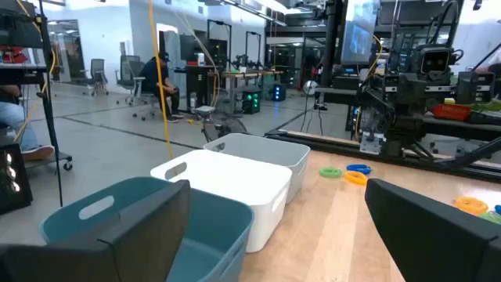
How far sideways must you move the gripper to be aligned with the white bin at (249, 181)?
1.7cm to the left
How much reach is still needed along the approach axis to get level with the white bin at (249, 181)?
(1) 30.4cm
(2) 14.2cm
1
I need to line up with the teal bin at (211, 253). How far sideways?
(1) 6.4cm to the left
(2) 6.4cm to the right
1
